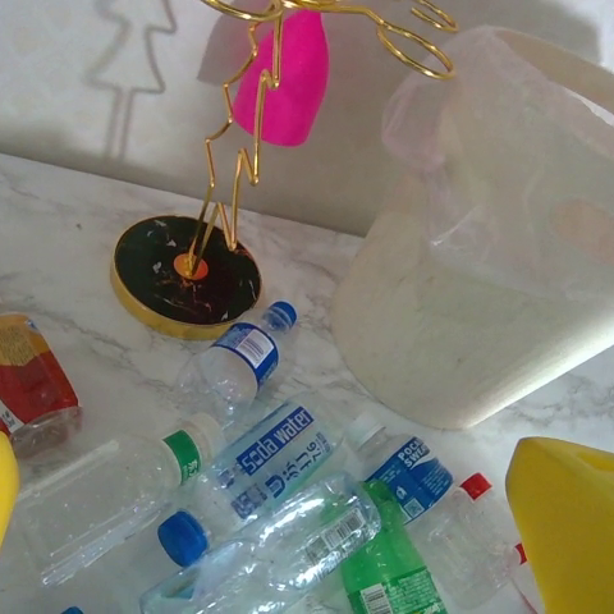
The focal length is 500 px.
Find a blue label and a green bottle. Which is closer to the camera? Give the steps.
Blue label: pixel (246, 339), depth ≈ 42.7 cm
Green bottle: pixel (388, 581), depth ≈ 33.8 cm
Depths: 33.8 < 42.7
Closer: green bottle
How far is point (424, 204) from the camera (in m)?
0.377
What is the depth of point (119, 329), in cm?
45.8
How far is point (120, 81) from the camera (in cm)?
52.4
